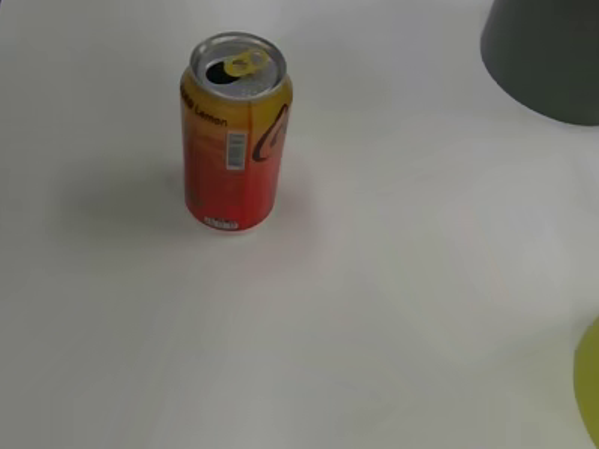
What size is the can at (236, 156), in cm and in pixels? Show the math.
True size ~ 12.7 cm
Opposite edges: (236, 32), (236, 230)
Size in pixels = 230 - 32 = 198 px
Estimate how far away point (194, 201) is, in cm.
40.0
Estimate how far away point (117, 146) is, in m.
0.445
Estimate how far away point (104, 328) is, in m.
0.372
